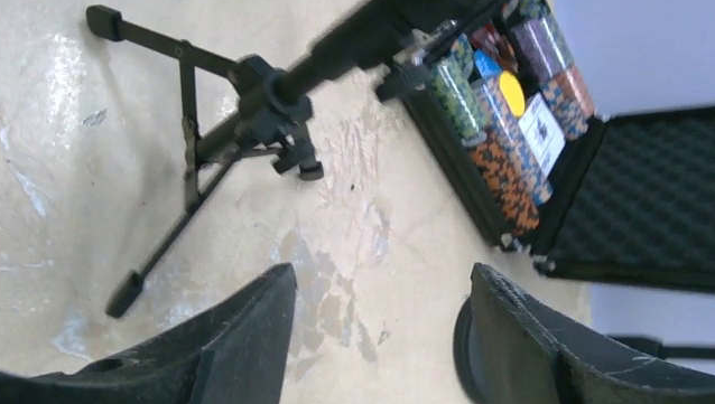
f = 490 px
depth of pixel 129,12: 29.2 cm
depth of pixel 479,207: 44.7 cm
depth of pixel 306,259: 33.7 cm
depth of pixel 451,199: 45.1 cm
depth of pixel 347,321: 34.8 cm
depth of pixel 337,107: 38.3 cm
